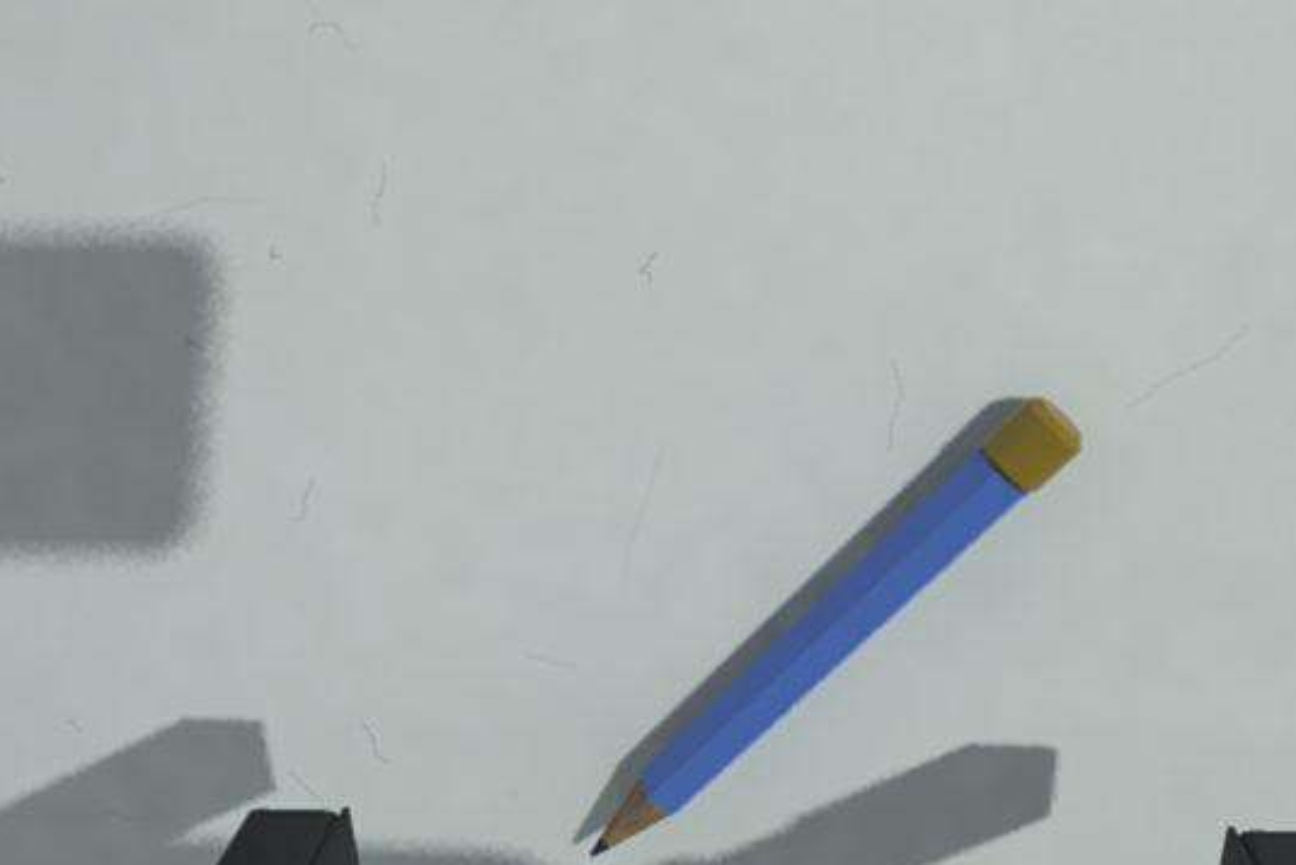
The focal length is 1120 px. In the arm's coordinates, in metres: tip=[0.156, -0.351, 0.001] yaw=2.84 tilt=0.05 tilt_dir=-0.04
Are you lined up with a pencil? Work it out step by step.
Pencil: pixel (853, 611)
Going straight down, the gripper lands at: (794, 688)
Error right in the image: about 0.007 m
Error up in the image: about 0.018 m
Image right, in the arm's axes = (cos(yaw), sin(yaw)) = (cos(2.84), sin(2.84)) = (-0.955, 0.297)
Image up, in the arm's axes = (-sin(yaw), cos(yaw)) = (-0.297, -0.955)
Move = error right * image right + error up * image up = 0.007 * (-0.955, 0.297) + 0.018 * (-0.297, -0.955) = (-0.012, -0.015) m
Goal = tip + move = (0.156, -0.351) + (-0.012, -0.015) = (0.144, -0.366) m
Length of the move = sqrt((-0.012)^2 + (-0.015)^2) = 0.019 m
Lined up (within 0.02 m)? 0.019 < 0.02, so yes
